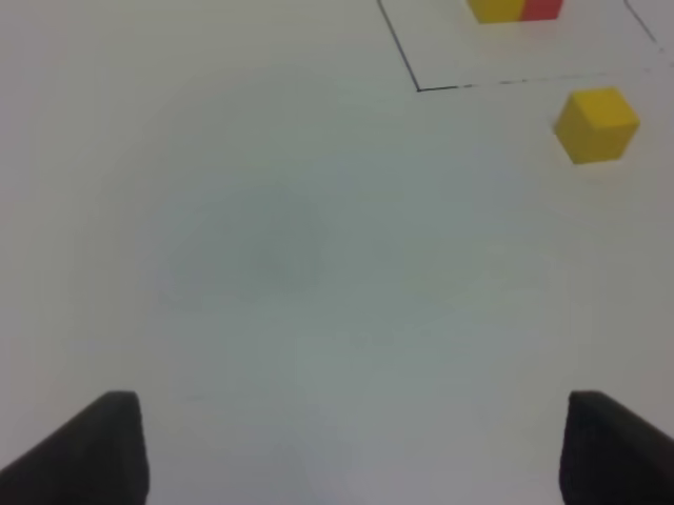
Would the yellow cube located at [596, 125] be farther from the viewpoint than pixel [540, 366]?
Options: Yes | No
Yes
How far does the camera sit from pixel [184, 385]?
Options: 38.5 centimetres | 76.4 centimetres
38.5 centimetres
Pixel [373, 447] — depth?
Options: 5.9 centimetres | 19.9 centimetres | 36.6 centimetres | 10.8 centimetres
36.6 centimetres
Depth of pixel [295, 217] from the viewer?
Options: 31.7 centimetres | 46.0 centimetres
46.0 centimetres
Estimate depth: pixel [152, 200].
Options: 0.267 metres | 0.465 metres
0.465 metres
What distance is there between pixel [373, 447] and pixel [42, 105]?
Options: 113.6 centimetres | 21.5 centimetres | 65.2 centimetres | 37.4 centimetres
37.4 centimetres
